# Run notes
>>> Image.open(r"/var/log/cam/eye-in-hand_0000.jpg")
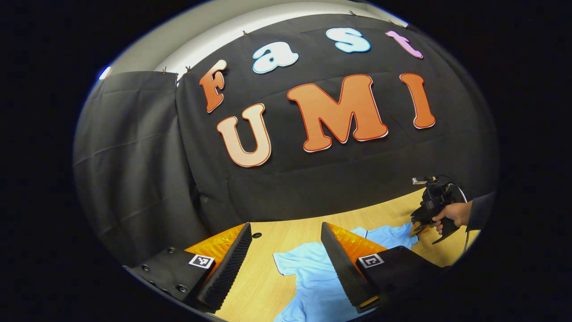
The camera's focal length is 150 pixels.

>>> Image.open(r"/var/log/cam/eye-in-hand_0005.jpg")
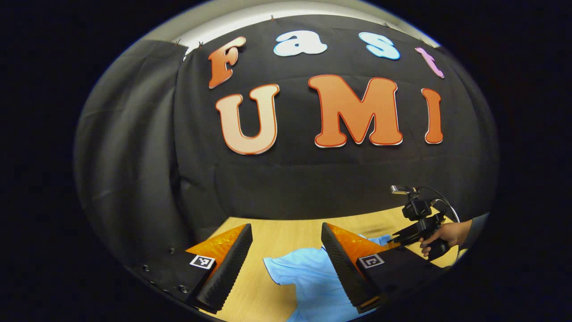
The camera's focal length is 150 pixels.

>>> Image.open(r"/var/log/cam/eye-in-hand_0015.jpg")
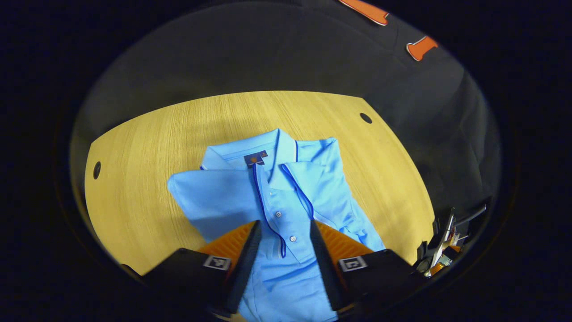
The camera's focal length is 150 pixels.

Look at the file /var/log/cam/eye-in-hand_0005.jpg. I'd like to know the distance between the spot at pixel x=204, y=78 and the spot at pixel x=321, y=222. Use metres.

roughly 1.045 metres

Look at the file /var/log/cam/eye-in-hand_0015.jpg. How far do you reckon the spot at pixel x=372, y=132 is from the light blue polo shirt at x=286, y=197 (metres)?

roughly 0.375 metres

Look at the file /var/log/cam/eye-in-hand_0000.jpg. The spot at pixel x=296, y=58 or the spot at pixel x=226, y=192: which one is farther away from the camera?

the spot at pixel x=226, y=192

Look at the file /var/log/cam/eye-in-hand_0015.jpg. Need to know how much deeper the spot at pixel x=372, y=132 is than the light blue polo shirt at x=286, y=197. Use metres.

roughly 0.172 metres

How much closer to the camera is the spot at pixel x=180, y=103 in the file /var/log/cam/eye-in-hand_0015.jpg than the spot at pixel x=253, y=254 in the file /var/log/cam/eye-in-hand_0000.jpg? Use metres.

0.224 metres

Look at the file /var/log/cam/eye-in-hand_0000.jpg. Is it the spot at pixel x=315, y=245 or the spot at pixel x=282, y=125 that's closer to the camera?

the spot at pixel x=315, y=245

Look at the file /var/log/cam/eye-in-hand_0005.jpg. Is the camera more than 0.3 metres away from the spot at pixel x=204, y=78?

yes

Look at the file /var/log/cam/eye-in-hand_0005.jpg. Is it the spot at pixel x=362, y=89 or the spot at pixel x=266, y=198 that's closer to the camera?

the spot at pixel x=362, y=89

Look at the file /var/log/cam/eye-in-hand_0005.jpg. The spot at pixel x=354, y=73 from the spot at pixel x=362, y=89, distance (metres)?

roughly 0.083 metres

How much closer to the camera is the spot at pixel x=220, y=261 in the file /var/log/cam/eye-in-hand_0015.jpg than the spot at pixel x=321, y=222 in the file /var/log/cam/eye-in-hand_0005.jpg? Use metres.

0.541 metres

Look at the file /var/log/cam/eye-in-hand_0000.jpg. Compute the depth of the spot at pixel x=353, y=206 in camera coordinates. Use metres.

roughly 0.637 metres

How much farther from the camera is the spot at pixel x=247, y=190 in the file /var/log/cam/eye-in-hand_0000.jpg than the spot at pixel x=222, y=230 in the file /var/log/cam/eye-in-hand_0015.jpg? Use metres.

0.615 metres

